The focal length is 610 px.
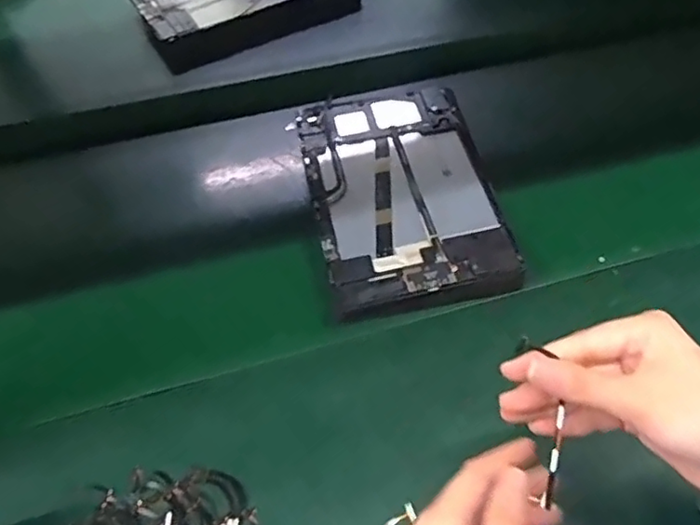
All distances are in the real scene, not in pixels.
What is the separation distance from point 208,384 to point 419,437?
152 millimetres

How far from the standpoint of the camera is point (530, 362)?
0.951 feet

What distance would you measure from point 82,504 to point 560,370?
319 mm

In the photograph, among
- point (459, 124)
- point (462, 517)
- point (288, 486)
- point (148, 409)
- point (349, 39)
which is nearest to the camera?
point (462, 517)

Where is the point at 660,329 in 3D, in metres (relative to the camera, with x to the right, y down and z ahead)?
(0.157, 0.034, 0.291)

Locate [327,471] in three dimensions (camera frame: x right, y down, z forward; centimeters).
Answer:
(-1.3, 13.6, 40.6)

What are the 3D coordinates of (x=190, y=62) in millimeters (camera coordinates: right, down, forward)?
(-183, -234, 734)

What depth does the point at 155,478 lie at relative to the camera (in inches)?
16.62

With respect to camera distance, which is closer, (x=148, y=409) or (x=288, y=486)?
(x=288, y=486)

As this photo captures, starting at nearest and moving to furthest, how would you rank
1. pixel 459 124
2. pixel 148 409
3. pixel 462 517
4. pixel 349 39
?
pixel 462 517, pixel 148 409, pixel 459 124, pixel 349 39

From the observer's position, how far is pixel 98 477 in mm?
430

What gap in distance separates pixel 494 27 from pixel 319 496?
2.544ft

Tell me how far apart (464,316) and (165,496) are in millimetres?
245

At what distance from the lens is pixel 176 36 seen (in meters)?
0.707

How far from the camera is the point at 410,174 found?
1.782 feet

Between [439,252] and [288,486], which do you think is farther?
[439,252]

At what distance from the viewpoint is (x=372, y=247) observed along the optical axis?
1.625 ft

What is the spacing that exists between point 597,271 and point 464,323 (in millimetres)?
121

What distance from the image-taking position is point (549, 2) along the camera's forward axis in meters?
0.893

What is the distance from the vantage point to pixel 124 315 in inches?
18.50

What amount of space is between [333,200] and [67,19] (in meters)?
0.565

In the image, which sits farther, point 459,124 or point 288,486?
point 459,124

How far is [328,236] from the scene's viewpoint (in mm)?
504
